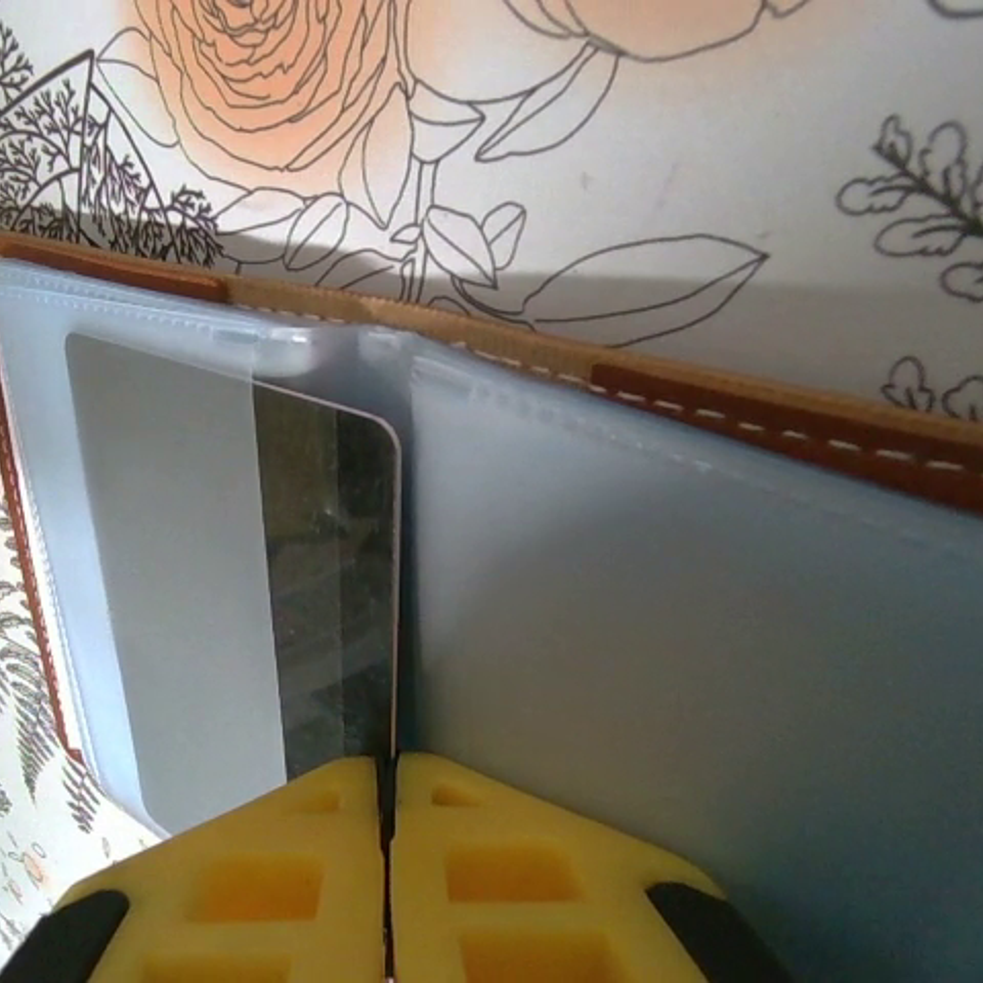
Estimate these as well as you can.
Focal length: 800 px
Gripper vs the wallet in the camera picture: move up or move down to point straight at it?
Move up in the image.
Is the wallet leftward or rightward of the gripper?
Right, no doubt.
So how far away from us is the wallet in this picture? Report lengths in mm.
60 millimetres or so.
